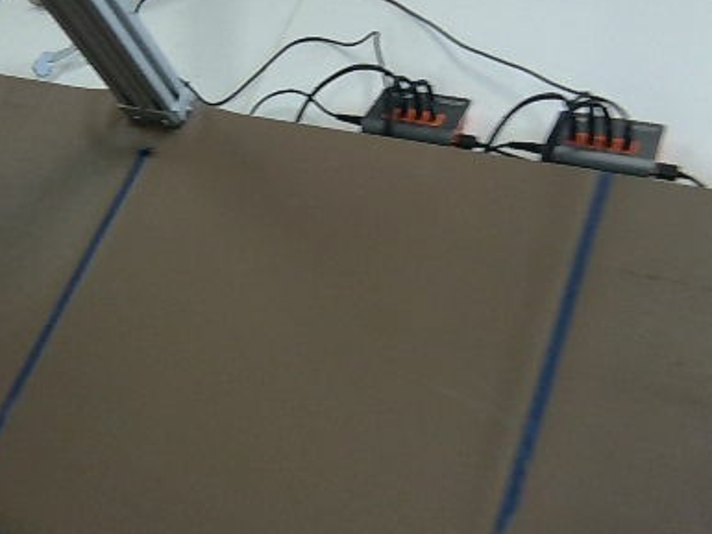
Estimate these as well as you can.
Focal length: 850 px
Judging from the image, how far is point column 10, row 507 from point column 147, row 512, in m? 0.115 metres
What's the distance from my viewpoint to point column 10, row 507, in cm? 64.2 centimetres
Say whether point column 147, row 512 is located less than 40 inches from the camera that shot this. yes
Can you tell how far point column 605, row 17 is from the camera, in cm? 83.7 centimetres
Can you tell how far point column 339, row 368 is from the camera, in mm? 625 millimetres
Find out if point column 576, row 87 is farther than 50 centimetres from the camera yes
